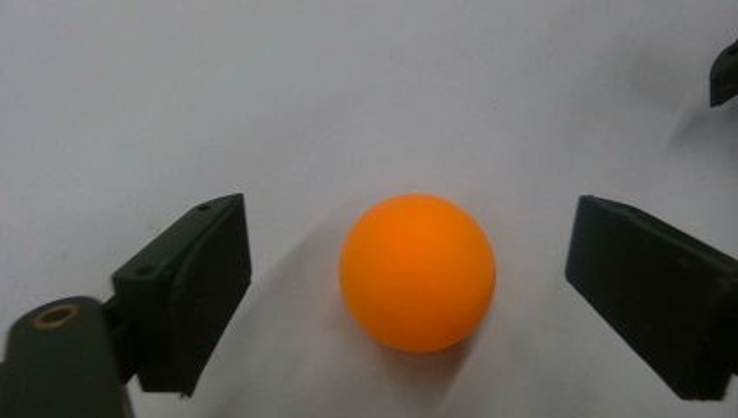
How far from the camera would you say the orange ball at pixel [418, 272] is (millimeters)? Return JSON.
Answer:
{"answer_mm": 83}
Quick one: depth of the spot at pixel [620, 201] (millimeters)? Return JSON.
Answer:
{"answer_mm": 145}
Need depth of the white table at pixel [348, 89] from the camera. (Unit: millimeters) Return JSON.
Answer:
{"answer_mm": 162}
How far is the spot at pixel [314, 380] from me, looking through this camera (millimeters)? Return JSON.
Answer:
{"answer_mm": 102}
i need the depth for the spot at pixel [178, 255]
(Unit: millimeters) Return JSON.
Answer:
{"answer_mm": 64}
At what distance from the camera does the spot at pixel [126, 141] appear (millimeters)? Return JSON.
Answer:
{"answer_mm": 137}
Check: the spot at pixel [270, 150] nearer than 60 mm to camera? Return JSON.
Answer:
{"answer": false}
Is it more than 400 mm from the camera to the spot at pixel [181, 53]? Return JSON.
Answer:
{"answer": false}
